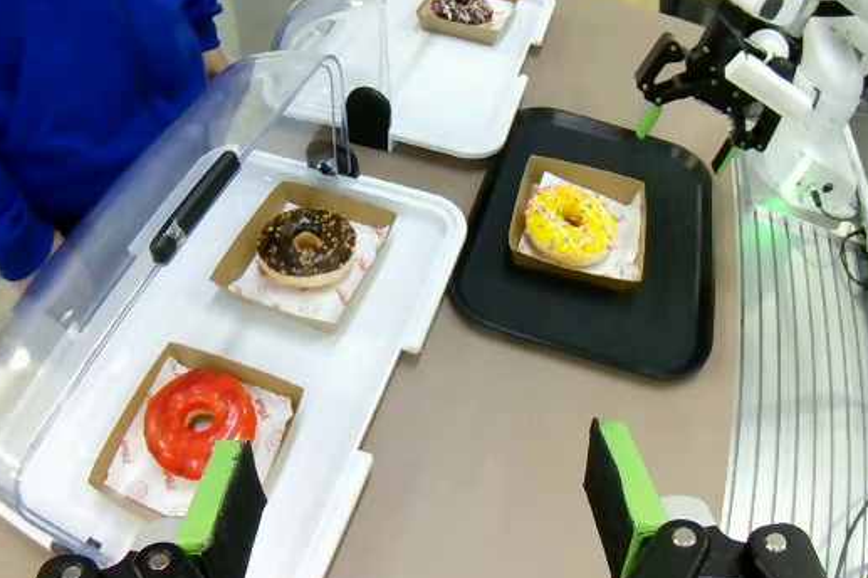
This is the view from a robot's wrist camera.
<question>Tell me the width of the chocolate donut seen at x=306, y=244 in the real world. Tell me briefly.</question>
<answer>0.090 meters</answer>
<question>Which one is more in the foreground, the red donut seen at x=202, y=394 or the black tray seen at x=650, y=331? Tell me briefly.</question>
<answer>the red donut</answer>
